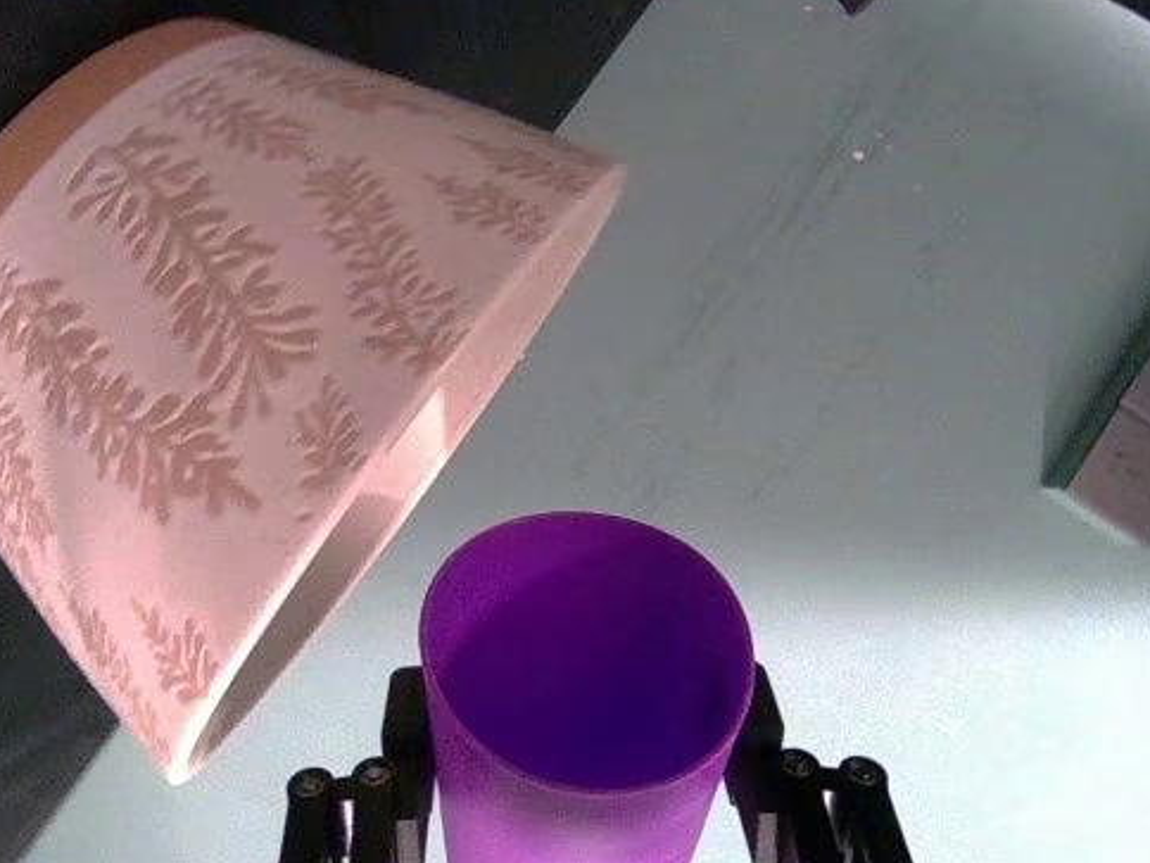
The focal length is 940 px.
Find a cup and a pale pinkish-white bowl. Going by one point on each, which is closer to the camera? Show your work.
Cup: at (590, 662), depth ≈ 16.6 cm
Pale pinkish-white bowl: at (219, 300), depth ≈ 11.9 cm
Comparison: 11.9 < 16.6
Closer: pale pinkish-white bowl
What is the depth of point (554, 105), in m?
0.47
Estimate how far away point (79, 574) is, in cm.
12.6
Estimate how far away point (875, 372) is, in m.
0.81
